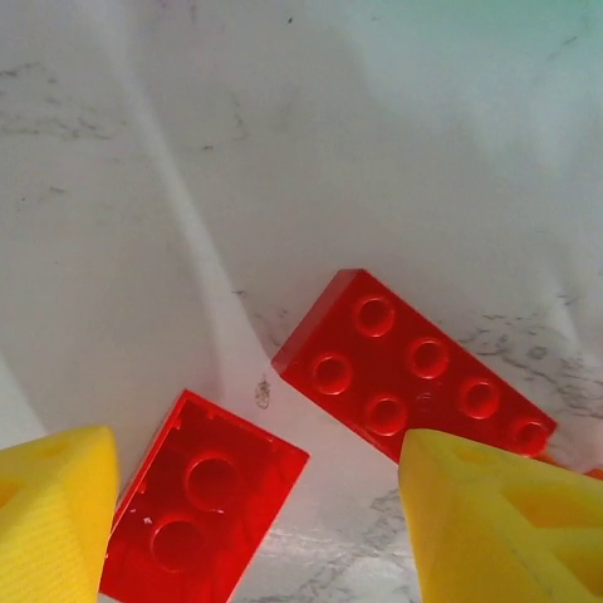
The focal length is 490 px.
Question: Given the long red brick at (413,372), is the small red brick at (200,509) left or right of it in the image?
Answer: Left.

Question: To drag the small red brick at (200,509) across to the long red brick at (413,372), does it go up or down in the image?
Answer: Up.

